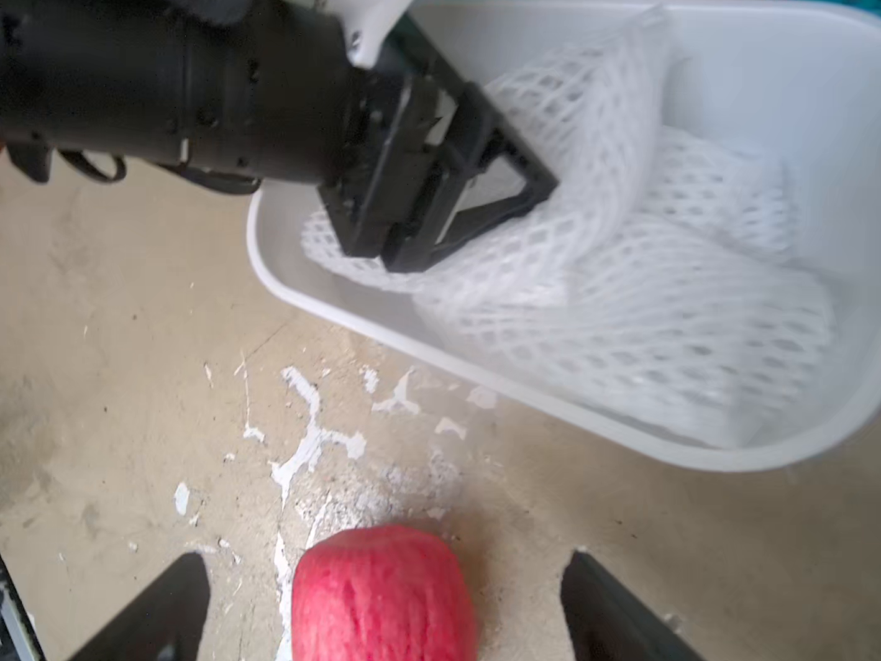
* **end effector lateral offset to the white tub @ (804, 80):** 15.8 cm to the right
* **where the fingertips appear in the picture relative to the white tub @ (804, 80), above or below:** below
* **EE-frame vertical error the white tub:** 9.9 cm up
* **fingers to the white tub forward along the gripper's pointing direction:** 12.1 cm
